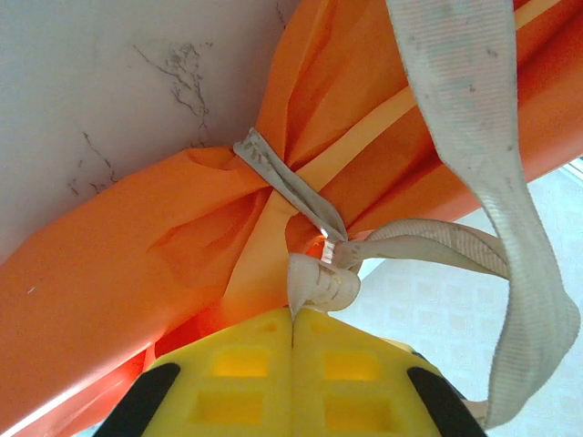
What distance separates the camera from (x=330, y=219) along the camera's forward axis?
0.106 meters

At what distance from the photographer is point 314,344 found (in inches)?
2.83

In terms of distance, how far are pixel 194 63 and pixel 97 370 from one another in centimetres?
9.0

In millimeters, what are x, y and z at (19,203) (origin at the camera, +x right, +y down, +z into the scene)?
(-79, -4, 103)

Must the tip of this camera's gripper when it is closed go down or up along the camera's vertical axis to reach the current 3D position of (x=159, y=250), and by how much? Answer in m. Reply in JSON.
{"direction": "up", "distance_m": 0.021}

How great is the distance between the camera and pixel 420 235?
0.089 m

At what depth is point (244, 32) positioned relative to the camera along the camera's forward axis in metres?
0.110

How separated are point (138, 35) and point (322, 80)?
4.9cm

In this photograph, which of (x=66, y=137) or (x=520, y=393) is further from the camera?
(x=66, y=137)

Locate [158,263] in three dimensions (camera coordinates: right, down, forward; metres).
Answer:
(-0.032, 0.011, 0.086)

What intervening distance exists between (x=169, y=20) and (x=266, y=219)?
0.191ft

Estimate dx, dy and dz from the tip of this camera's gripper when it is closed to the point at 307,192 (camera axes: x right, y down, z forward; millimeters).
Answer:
(4, -37, 7)

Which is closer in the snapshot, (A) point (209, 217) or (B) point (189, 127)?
(A) point (209, 217)

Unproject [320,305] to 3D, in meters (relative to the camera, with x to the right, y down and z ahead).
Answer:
(0.008, 0.024, 0.096)

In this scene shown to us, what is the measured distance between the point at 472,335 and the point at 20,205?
25.81 inches

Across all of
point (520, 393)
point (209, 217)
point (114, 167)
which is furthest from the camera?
point (114, 167)

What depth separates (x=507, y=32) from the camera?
64 millimetres

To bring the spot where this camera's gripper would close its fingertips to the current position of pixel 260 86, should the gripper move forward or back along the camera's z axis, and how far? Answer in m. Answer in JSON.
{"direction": "forward", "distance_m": 0.036}

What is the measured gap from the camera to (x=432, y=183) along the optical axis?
10.1 centimetres

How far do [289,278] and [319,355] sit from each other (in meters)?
0.025

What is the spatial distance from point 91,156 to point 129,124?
0.015 meters

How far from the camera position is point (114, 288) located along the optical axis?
87 millimetres

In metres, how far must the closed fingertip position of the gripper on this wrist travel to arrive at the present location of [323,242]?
0.028

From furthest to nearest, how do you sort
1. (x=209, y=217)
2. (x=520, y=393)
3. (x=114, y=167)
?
(x=114, y=167), (x=209, y=217), (x=520, y=393)

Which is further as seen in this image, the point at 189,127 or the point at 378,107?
the point at 189,127

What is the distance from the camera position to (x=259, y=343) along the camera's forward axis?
72mm

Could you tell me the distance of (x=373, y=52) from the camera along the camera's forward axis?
88mm
